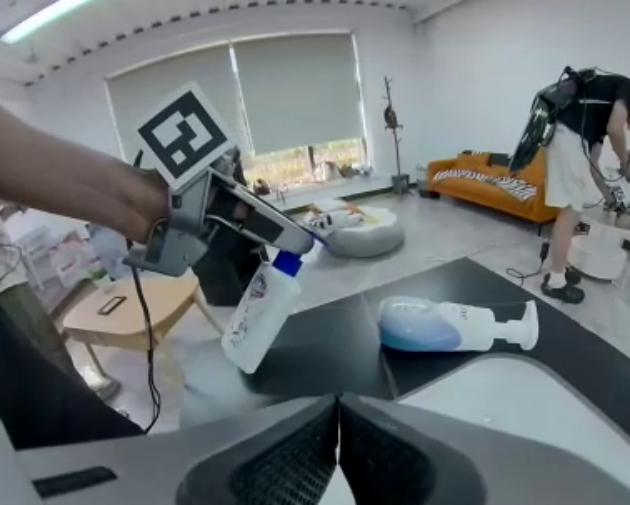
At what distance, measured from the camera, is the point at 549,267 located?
4.739ft

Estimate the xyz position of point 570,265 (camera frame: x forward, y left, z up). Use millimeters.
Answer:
(1315, -1867, -62)

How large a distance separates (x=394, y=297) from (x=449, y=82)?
413.0 cm

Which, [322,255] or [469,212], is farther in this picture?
[469,212]

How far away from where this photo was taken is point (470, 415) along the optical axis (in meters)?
0.200

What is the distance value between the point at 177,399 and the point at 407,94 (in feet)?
14.731

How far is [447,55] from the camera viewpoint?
2.833 metres

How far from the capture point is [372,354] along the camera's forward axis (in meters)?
0.266

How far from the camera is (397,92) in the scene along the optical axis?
3.399 metres

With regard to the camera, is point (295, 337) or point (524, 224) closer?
point (295, 337)

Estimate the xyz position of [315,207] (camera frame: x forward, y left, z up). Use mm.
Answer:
(2326, -4, 417)

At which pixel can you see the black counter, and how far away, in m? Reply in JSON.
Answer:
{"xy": [327, 350], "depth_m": 0.286}

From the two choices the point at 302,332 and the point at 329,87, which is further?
the point at 329,87

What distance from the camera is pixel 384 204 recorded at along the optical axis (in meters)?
3.477

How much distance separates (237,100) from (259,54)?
711 mm

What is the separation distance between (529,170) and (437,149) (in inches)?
68.54

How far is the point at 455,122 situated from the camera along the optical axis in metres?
3.151

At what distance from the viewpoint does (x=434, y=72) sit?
3.167 meters
